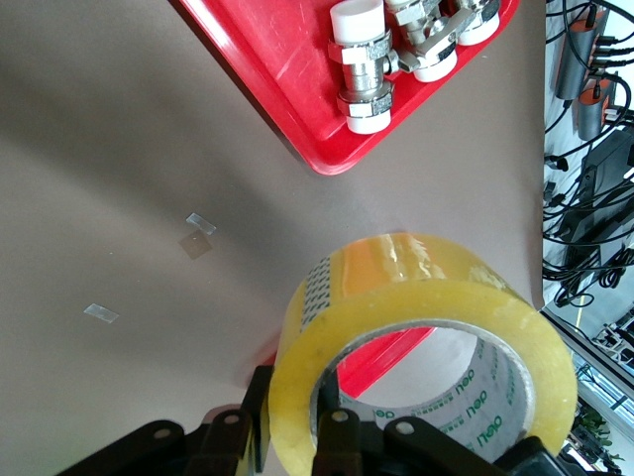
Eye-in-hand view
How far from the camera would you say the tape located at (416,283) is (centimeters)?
About 11.9 centimetres
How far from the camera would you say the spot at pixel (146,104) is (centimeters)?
About 27.9 centimetres
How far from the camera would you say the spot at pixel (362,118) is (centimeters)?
About 33.5 centimetres
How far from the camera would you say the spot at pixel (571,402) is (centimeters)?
About 13.5 centimetres
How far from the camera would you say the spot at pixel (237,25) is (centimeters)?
About 27.5 centimetres
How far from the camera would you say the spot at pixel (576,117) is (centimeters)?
About 57.7 centimetres
